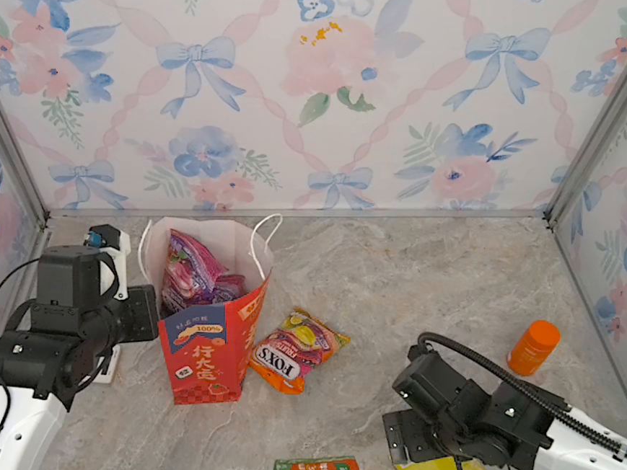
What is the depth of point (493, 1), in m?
0.908
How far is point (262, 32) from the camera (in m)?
0.952
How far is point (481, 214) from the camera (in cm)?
125.5
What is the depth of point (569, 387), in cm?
96.4
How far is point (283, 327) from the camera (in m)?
1.025
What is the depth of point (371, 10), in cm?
92.3
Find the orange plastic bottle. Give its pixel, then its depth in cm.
(528, 354), 92.8 cm
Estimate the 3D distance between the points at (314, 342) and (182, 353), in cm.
26.6
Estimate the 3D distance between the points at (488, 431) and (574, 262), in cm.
82.7
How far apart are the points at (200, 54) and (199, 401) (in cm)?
62.6
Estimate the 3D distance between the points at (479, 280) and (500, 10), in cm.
50.8
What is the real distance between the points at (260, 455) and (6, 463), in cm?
51.1
